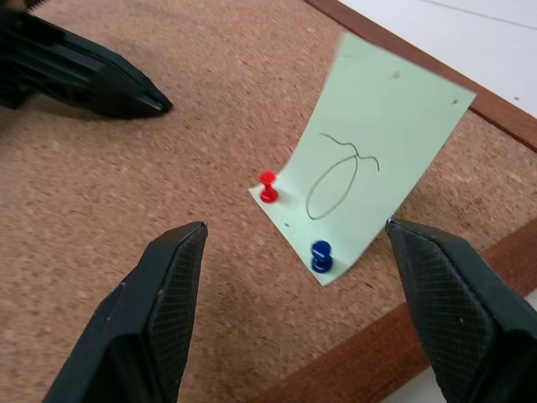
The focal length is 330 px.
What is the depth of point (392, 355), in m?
0.097
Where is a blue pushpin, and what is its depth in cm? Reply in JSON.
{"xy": [321, 254], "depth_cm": 10.9}
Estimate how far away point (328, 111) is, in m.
0.132
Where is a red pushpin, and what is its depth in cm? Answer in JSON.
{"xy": [268, 185], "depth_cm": 13.0}
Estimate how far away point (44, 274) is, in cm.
12.0
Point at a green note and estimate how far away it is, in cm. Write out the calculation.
Pixel: (381, 143)
Edge pixels: (297, 252), (411, 63)
Size in pixels = √((411 - 297)² + (252 - 63)²) = 221 px
True size ≈ 7.4 cm
Distance = focal length · true size / size in pixels = 330 · 7.4 / 221 = 11.0 cm
